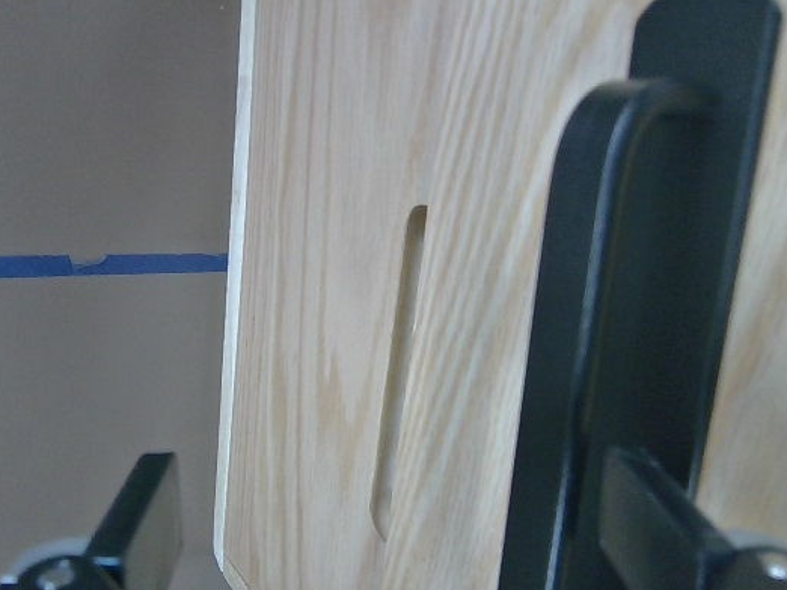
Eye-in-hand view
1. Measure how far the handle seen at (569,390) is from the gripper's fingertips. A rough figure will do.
0.05m in a straight line.
